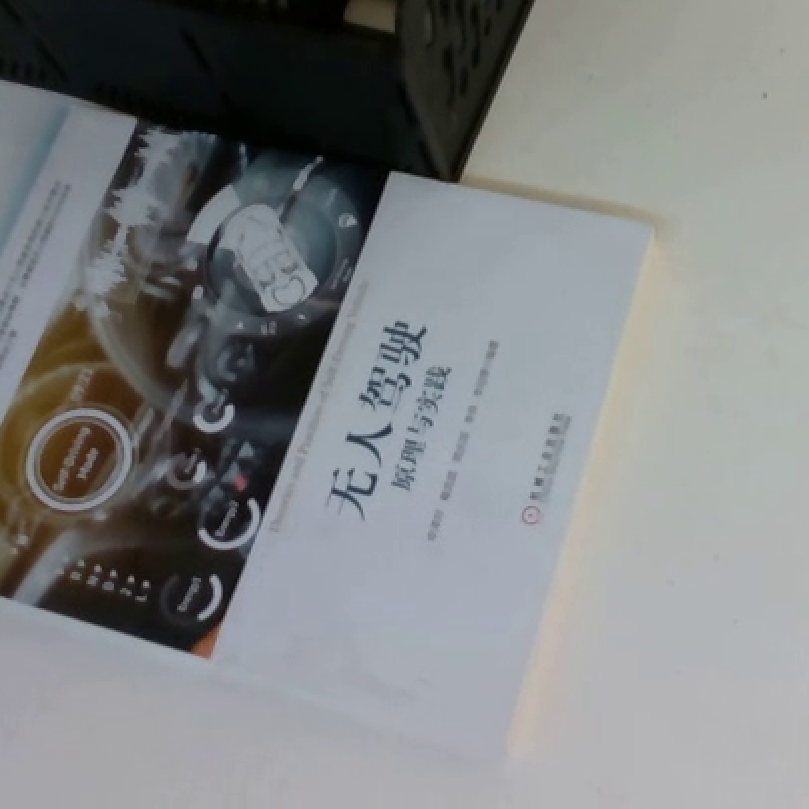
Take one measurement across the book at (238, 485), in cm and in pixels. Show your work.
Physical size ≈ 19.5 cm
Edges: (188, 663), (332, 162)
Size in the image = √((332 - 188)² + (663 - 162)²) = 521 px
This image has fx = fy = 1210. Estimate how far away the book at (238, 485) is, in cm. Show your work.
Depth = focal length · physical size / size in the image = 1210 · 19.5 / 521 = 45.3 cm
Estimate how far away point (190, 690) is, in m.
0.41
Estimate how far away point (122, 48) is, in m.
0.45
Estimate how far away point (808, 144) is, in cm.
46.2
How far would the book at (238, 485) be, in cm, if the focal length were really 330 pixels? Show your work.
Depth = focal length · physical size / size in the image = 330 · 19.5 / 521 = 12.4 cm
